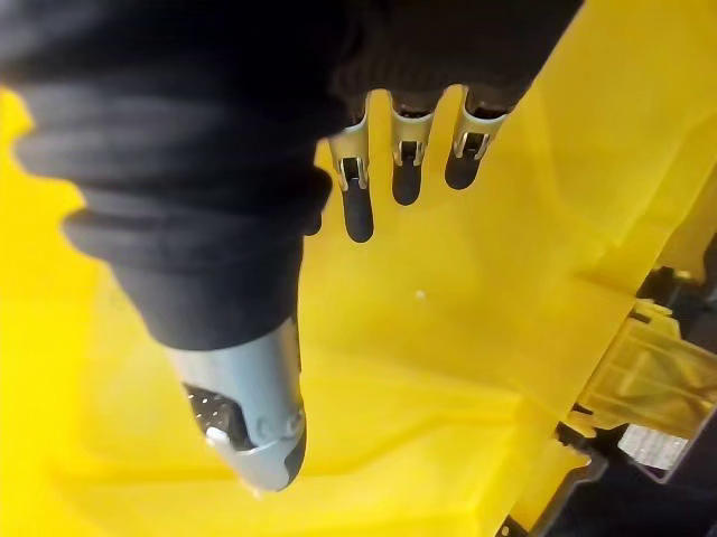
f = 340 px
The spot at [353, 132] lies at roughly 0.13 m from the camera.
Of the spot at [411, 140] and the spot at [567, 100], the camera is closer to the spot at [411, 140].
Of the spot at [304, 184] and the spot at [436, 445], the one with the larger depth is the spot at [436, 445].
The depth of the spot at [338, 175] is 0.14 m.
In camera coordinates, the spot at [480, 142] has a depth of 0.14 m.
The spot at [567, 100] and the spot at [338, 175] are 0.14 m apart.
